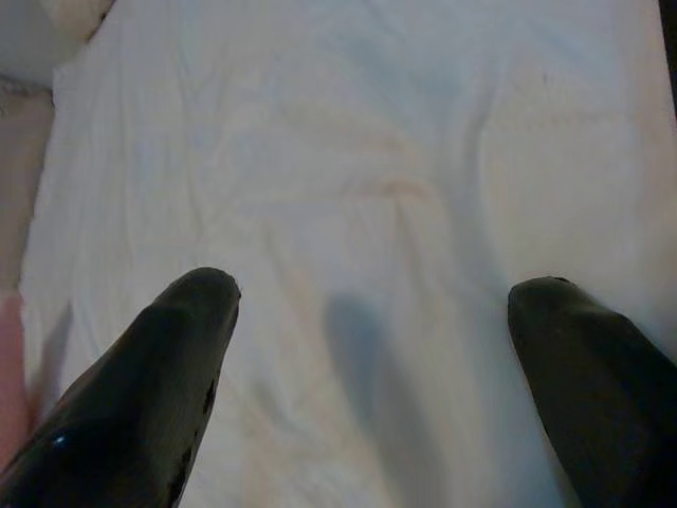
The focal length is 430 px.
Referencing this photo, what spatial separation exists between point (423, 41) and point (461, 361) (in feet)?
0.347

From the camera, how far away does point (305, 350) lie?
0.473ft

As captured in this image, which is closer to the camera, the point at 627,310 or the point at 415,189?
the point at 627,310

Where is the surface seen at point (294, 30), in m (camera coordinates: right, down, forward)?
(-0.024, -0.112, 0.209)

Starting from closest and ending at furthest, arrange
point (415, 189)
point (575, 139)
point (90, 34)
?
1. point (575, 139)
2. point (415, 189)
3. point (90, 34)

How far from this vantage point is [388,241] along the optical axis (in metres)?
0.132

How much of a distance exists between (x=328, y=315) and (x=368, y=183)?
4.7 cm

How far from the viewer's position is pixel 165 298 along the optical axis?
0.266ft

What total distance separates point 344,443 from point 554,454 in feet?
0.197

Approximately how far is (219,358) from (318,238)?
7.4cm

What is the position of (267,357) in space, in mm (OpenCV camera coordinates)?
(-28, 38, 156)

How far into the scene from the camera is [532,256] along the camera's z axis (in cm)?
10.0

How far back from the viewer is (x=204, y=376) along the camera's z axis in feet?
0.258

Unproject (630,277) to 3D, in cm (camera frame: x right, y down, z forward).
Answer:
(5.8, 0.5, 8.4)

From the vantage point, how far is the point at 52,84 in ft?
2.933

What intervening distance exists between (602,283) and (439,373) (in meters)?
0.044

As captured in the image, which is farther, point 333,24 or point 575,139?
point 333,24

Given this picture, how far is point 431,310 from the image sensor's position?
116mm

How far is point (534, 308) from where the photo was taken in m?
0.087

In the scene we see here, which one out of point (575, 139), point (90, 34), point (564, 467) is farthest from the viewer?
point (90, 34)

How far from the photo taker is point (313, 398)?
0.449ft

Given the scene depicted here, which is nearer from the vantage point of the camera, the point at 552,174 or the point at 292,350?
the point at 552,174

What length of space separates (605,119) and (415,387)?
0.080 m
